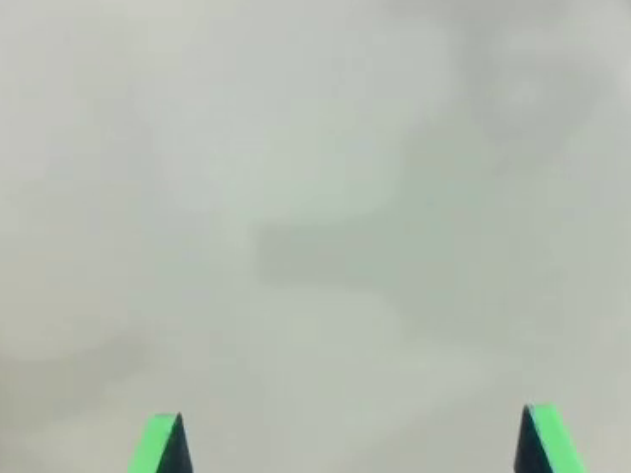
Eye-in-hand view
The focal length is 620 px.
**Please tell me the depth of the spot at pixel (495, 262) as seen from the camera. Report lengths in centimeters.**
Around 28 centimeters.

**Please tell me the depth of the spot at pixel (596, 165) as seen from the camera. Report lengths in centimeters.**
Around 27 centimeters.

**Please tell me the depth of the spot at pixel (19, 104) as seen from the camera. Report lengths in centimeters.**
Around 27 centimeters.

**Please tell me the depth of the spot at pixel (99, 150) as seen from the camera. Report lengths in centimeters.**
Around 28 centimeters.

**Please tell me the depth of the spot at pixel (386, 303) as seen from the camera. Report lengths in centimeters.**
Around 29 centimeters.

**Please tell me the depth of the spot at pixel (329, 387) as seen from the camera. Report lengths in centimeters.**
Around 30 centimeters.

